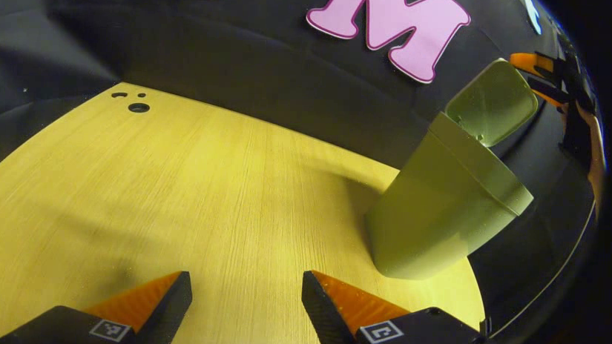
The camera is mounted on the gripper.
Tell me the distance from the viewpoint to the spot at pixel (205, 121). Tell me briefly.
21.6 inches from the camera.
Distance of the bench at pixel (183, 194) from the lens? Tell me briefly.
The bench at pixel (183, 194) sits about 13.2 inches away.
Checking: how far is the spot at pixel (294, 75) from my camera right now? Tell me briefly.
20.7 inches or so.
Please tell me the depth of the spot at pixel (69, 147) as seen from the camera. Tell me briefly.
Maybe 10.6 inches.
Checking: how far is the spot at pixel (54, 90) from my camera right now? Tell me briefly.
Somewhere near 13.7 inches.
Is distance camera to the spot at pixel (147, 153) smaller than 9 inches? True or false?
false
